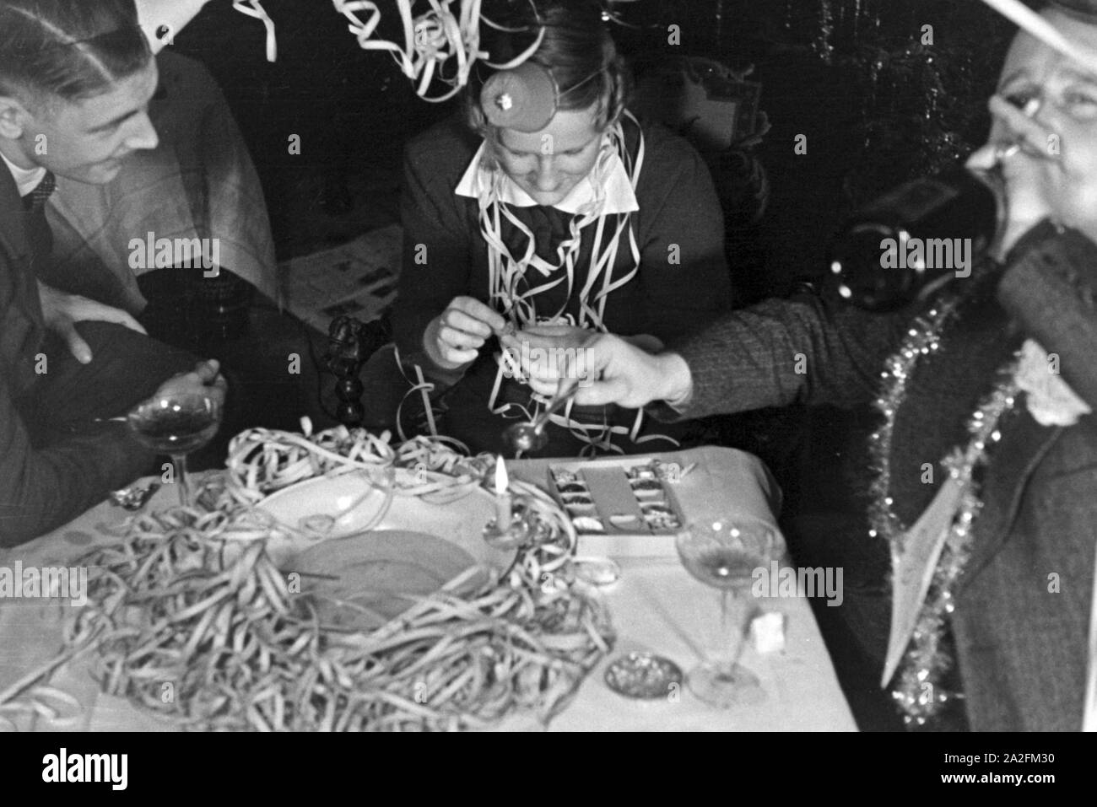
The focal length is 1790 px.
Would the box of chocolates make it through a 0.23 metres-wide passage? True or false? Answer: True
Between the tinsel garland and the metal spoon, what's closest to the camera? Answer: The tinsel garland
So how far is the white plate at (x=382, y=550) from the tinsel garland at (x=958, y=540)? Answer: Roughly 0.58 metres
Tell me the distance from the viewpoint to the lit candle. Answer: Roughly 1.82 metres
